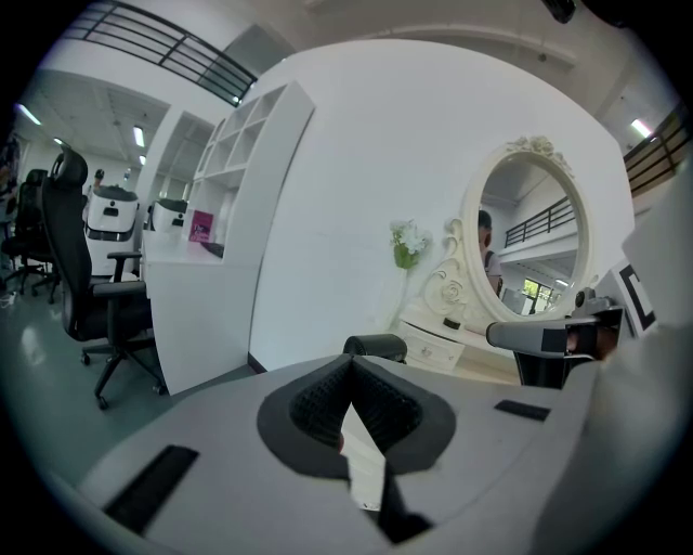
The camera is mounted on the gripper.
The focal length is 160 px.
Looking through the camera, the surface at [211, 199] is about 39.7 inches away.
The surface at [280, 337] lies at a distance from the surface at [211, 199] of about 47.3 inches.
The vector from the surface at [452, 323] to the surface at [266, 262] has a length of 37.3 inches.
